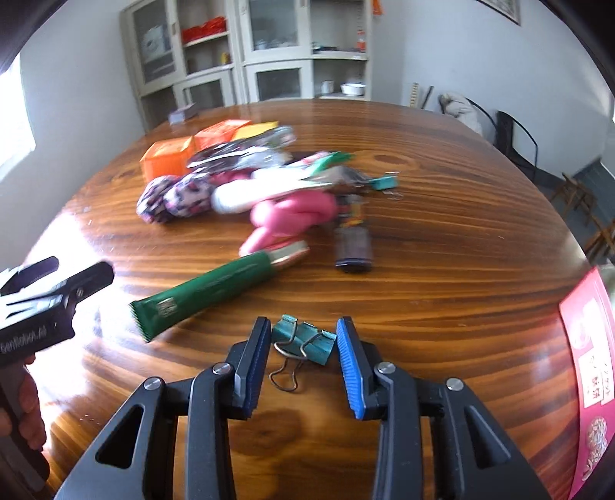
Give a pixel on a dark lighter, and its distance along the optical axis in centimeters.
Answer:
[352,246], 16.4 centimeters

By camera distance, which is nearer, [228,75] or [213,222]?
[213,222]

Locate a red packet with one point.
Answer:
(588, 357)

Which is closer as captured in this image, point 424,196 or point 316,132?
point 424,196

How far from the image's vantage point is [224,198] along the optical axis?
0.608 feet

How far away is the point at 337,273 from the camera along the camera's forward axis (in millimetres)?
162

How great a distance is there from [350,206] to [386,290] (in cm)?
8.0

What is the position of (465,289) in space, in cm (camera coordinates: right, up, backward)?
(12.2, -1.9, -14.5)

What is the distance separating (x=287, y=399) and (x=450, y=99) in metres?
1.996

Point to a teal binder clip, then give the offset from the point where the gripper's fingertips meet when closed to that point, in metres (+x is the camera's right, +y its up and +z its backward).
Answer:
(303,342), offset (0.000, -0.003, 0.017)

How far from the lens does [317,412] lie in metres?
0.104

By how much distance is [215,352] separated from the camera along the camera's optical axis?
0.127 meters

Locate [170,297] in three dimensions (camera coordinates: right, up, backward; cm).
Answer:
(-7.9, -2.1, -12.6)

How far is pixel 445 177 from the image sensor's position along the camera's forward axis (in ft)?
0.822

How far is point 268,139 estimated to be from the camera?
8.24 inches

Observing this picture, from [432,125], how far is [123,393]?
2.159 feet

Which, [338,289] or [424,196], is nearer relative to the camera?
[338,289]

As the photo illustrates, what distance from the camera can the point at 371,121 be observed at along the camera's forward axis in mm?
399

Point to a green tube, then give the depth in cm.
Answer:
(215, 294), 13.8 cm

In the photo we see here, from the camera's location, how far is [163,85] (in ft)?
3.567

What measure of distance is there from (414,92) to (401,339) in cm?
197.8
